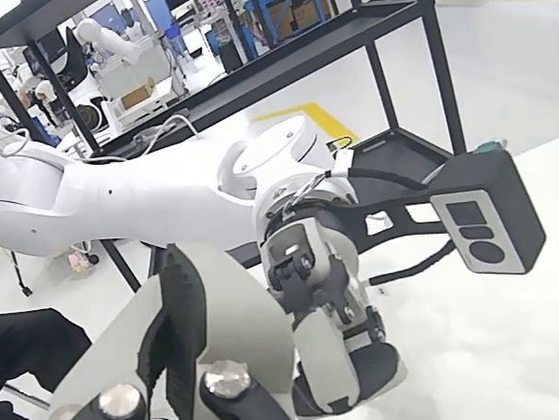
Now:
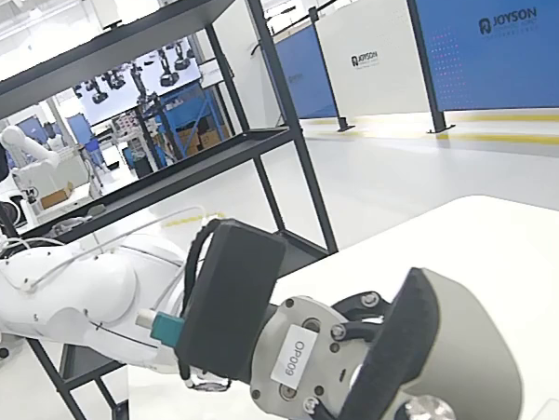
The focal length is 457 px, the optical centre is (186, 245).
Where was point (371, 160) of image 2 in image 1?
[508, 32]
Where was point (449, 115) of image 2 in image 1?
out of view
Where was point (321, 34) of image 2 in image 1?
out of view
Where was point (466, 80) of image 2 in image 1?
out of view
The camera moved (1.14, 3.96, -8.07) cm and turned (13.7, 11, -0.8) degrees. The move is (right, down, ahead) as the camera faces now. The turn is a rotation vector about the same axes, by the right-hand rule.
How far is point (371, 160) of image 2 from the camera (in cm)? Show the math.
Same point in image 1: (508, 32)
Lens distortion: too large to triangulate
Depth ≈ 245.9 cm
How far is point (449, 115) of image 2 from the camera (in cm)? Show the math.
Same point in image 1: out of view, so can't triangulate
Depth ≈ 228.1 cm
